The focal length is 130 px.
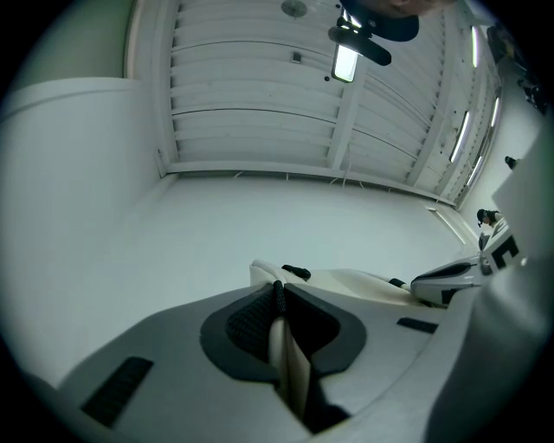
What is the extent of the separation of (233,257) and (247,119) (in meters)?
1.301

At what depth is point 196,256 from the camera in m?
0.607

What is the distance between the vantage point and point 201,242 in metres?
0.678

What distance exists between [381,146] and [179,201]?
8.074 ft

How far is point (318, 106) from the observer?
1.079 metres

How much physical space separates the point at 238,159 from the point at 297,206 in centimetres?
88.6

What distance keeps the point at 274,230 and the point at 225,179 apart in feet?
2.796

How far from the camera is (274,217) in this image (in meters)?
0.922

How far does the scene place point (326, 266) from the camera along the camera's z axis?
0.665m

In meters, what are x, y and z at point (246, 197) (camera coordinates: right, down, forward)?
(-0.262, -0.193, 1.070)

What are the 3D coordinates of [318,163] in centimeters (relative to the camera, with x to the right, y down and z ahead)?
(50.8, -69.6, 148.8)

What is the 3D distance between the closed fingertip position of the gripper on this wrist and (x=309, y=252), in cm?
65.4

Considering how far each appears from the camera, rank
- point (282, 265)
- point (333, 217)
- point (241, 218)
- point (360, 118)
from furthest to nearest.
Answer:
point (360, 118) → point (333, 217) → point (241, 218) → point (282, 265)

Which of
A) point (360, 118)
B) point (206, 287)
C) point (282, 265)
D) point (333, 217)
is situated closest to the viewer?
point (206, 287)

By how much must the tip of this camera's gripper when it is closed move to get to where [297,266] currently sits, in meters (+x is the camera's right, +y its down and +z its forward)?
(0.095, 0.182, 0.540)

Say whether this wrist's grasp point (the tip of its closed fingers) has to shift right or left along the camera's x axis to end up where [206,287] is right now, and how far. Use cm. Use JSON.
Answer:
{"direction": "left", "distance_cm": 32.3}

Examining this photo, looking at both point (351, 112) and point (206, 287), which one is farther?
point (351, 112)

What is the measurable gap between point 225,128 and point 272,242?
1250mm

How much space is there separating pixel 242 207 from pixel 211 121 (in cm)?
99.8

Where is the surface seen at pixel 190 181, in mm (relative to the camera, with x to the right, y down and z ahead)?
(-913, -416, 1203)

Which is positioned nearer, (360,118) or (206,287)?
(206,287)

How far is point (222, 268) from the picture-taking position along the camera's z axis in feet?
1.921

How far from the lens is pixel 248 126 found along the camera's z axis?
1156 millimetres

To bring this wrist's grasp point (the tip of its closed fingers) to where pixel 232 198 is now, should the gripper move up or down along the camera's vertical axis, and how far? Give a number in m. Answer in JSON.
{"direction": "up", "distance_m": 0.236}

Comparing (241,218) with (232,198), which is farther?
(232,198)

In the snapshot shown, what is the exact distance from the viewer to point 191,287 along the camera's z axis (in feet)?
1.590

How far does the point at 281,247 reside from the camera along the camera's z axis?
0.732 m
